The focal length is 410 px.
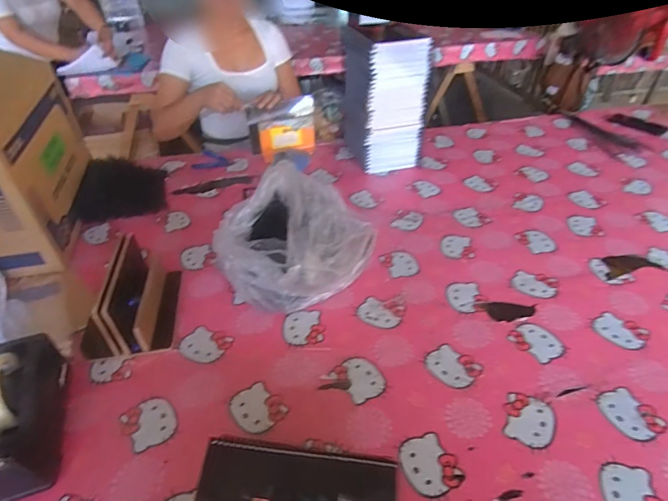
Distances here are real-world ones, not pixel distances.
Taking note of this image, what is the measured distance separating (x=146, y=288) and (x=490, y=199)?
84.3 cm

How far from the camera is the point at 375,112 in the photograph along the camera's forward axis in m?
1.080

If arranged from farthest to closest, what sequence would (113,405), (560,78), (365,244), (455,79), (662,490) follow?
(455,79)
(560,78)
(365,244)
(113,405)
(662,490)

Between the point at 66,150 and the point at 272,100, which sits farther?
the point at 272,100

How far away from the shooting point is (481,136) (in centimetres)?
138.7

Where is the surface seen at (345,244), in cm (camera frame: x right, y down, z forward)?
(2.1, -1.1, 74.7)

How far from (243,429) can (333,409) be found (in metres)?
0.135

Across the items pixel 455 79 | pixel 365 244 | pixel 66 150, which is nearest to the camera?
pixel 365 244

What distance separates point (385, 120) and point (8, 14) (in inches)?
87.68

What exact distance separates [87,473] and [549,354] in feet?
2.378

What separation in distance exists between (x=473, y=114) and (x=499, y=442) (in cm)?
250.0

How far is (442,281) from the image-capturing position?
0.844 meters

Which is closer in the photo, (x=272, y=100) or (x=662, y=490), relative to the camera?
(x=662, y=490)

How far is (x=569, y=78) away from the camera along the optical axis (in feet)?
7.332

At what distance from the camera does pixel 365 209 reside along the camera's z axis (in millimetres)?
1050

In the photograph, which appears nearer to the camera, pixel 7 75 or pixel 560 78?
pixel 7 75

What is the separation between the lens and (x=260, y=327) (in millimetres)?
760

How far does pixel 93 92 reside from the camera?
2025mm

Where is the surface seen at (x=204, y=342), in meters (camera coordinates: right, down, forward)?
(-0.228, 0.163, 0.728)

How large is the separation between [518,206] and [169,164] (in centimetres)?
99.1

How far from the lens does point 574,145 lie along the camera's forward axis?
131.7 centimetres

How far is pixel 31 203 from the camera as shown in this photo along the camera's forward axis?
31.18 inches

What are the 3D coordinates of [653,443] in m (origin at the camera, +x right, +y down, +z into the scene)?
(0.455, 0.276, 0.590)
